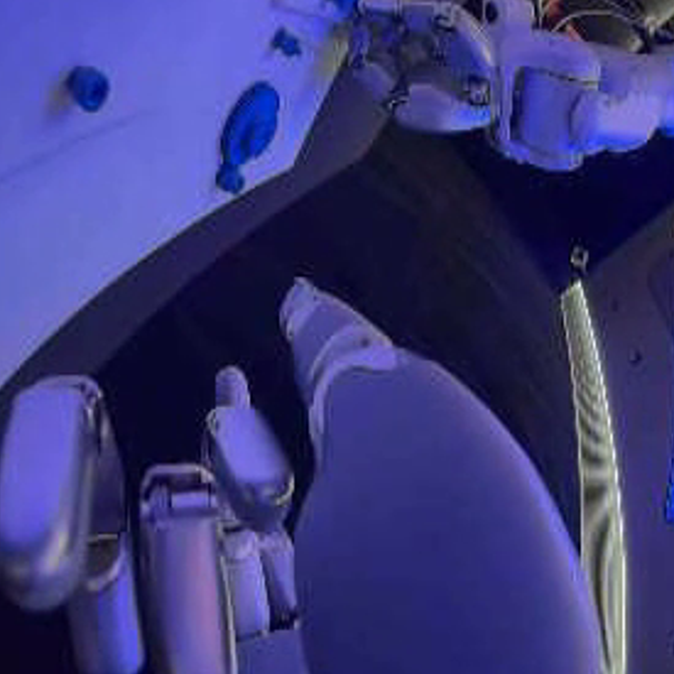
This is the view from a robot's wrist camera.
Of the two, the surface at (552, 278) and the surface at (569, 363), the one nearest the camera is the surface at (569, 363).
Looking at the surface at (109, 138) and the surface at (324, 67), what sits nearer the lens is the surface at (109, 138).
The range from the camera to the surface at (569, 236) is two hundred forty-one centimetres.
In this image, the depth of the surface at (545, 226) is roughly two hundred forty-six centimetres.
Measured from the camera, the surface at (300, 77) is twenty-nine centimetres away.
